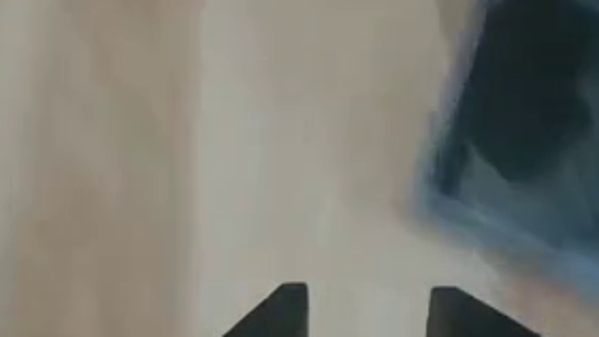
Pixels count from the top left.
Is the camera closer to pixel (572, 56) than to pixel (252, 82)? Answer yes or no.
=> no
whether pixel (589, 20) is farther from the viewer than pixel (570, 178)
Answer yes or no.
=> yes
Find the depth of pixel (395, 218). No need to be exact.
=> roughly 20 cm
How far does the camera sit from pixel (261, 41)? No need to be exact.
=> roughly 23 cm
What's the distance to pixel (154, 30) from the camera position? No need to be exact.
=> roughly 22 cm
